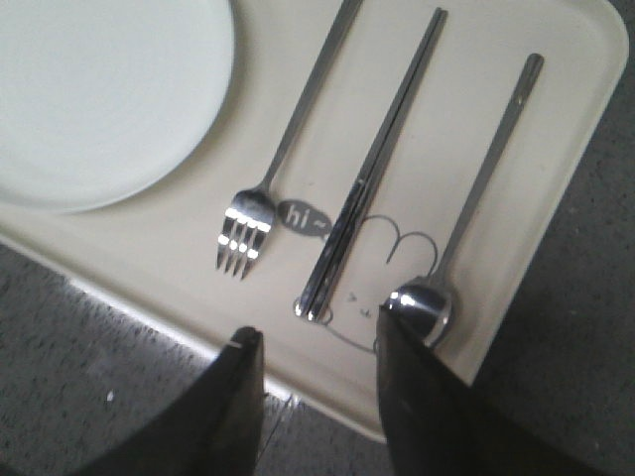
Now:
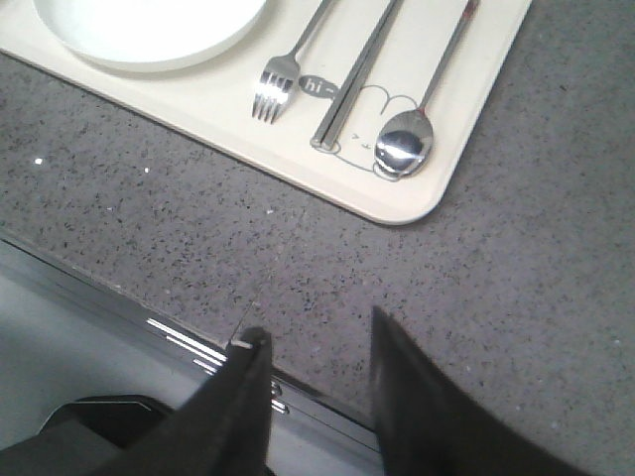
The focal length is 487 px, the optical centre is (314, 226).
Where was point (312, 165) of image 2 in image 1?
[294, 344]
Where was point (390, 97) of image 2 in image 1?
[401, 236]
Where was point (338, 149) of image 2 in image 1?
[330, 317]
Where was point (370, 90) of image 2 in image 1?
[374, 224]
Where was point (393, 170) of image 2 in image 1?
hidden
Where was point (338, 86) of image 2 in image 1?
[331, 220]
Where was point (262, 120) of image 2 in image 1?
[230, 274]
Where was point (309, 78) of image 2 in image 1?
[291, 205]
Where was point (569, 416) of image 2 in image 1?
out of view
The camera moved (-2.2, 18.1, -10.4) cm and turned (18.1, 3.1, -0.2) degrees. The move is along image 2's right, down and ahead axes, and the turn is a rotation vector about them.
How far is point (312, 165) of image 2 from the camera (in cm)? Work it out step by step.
In image 1: (294, 344)
Lens distortion: small
With the camera's turn undone = (294, 344) rotated by (-18.1, -3.1, 0.2) degrees = (262, 528)
Disparity in y = 528 − 165 = 363 px
Pixels from centre = 528 − 226 = 302 px
Depth = (focal length × move down − pixels from centre × move ahead) ÷ disparity = (487 × 18.1 − 302 × (-10.4)) ÷ 363 = (8814.7 − (-3140.8)) ÷ 363 = 11955.5 ÷ 363 = 32.9 cm
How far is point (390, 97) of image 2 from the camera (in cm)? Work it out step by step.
In image 1: (401, 236)
Lens distortion: small
With the camera's turn undone = (401, 236) rotated by (-18.1, -3.1, 0.2) degrees = (378, 396)
Disparity in y = 396 − 97 = 299 px
Pixels from centre = 396 − 226 = 170 px
Depth = (focal length × move down − pixels from centre × move ahead) ÷ disparity = (487 × 18.1 − 170 × (-10.4)) ÷ 299 = (8814.7 − (-1768)) ÷ 299 = 10582.7 ÷ 299 = 35.4 cm
